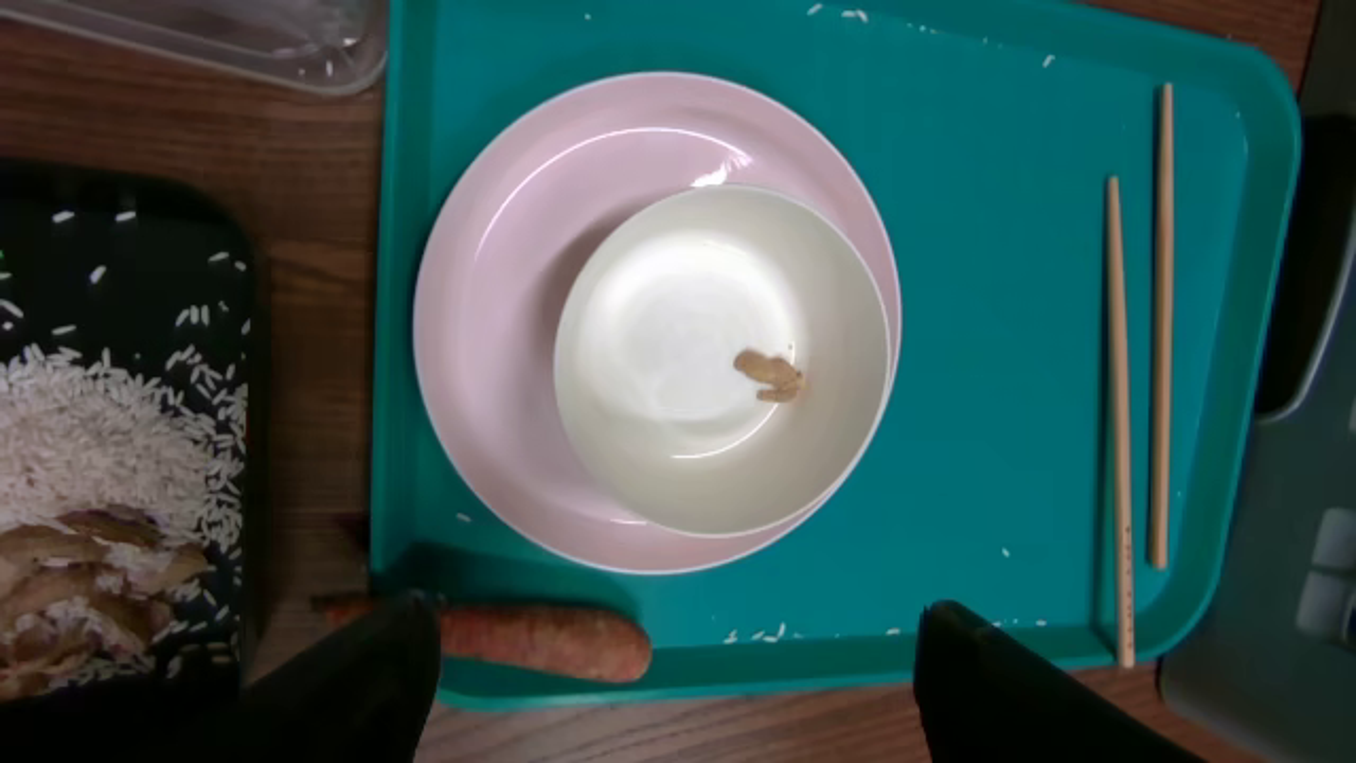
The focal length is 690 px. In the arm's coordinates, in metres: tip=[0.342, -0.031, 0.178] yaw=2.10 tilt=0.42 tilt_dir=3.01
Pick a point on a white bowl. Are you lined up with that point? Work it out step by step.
White bowl: pixel (727, 274)
Going straight down, the gripper lands at: (562, 421)
Error right in the image ~ 0.067 m
Error up in the image ~ 0.053 m
Image right, in the arm's axes = (cos(yaw), sin(yaw)) = (cos(2.10), sin(2.10)) = (-0.505, 0.863)
Image up, in the arm's axes = (-sin(yaw), cos(yaw)) = (-0.863, -0.505)
Move = error right * image right + error up * image up = 0.067 * (-0.505, 0.863) + 0.053 * (-0.863, -0.505) = (-0.080, 0.031) m
Goal = tip + move = (0.342, -0.031) + (-0.080, 0.031) = (0.262, 0.000) m
Length of the move = sqrt((-0.080)**2 + 0.031**2) = 0.086 m
Lined up (within 0.02 m)? 0.086 >= 0.02, so no
